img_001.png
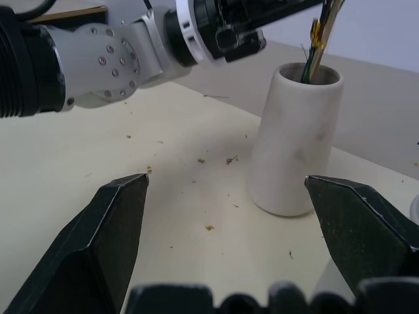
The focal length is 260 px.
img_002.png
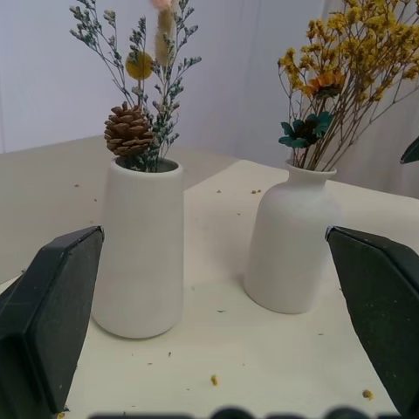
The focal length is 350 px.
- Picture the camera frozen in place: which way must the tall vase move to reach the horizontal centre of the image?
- right
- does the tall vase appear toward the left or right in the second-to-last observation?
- right
